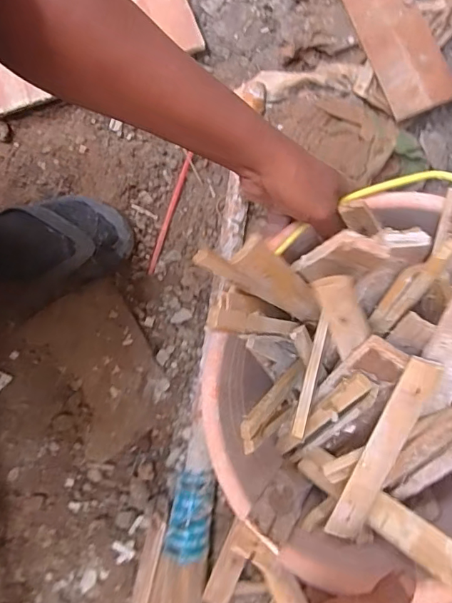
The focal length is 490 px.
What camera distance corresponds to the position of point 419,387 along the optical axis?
1.127ft

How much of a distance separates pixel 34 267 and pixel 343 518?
1.521 feet

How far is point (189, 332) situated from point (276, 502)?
0.30 metres

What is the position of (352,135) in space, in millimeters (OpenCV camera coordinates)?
(181, -242, 634)

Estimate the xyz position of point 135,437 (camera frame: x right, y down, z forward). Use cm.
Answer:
(-10.5, 14.8, 67.0)

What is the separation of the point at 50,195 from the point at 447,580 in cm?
61.9

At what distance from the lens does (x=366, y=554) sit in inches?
17.19

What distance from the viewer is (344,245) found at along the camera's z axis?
0.32m

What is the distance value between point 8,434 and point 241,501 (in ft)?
1.24

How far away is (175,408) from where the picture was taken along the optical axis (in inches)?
26.75

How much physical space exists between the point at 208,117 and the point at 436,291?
215 mm

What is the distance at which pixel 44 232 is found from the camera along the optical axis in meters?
0.65

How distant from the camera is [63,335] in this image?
0.68 m

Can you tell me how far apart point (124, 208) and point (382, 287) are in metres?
0.45

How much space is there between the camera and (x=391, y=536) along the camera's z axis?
1.337 feet

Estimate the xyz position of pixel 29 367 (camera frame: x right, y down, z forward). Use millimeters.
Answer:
(-244, 65, 687)

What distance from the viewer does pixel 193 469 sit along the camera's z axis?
0.63 m

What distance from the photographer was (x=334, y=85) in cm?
64.7
